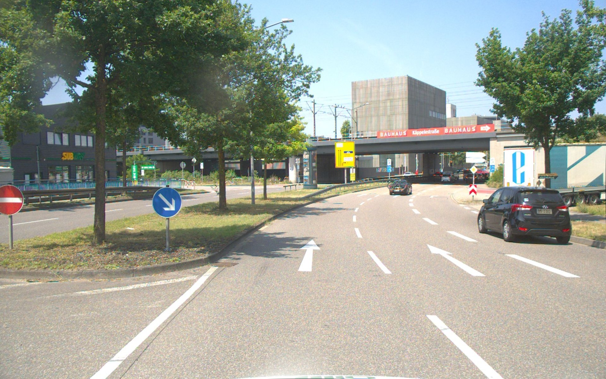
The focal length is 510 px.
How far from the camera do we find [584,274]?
9295mm

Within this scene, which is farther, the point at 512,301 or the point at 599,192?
the point at 599,192

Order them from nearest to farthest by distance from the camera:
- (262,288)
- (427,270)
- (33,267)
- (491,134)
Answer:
(262,288), (33,267), (427,270), (491,134)

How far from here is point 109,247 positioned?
10.7 m

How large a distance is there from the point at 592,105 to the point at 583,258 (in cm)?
1196

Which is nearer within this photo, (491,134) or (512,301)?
(512,301)

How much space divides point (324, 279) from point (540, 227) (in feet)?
26.7

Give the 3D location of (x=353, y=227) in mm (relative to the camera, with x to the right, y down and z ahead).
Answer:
(1637, 1414, 18564)

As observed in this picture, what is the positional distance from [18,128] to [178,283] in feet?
72.0

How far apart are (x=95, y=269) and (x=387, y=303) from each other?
4.83 metres

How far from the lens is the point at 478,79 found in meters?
23.5

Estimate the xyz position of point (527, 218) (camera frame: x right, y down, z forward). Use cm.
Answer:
(611, 84, 1416)

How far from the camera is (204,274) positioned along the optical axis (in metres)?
8.73

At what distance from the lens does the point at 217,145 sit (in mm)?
23374

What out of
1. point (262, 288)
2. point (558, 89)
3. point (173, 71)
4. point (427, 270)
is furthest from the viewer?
point (558, 89)

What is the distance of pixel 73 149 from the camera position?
160 ft

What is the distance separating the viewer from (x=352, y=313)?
6.33m

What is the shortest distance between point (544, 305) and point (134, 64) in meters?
8.53

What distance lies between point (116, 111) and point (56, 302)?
738 cm

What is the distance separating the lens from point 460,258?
1117 cm

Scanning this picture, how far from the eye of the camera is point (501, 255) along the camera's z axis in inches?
467

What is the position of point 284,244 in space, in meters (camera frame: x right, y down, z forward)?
(-0.60, 1.42, 12.99)

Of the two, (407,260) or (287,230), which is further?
(287,230)
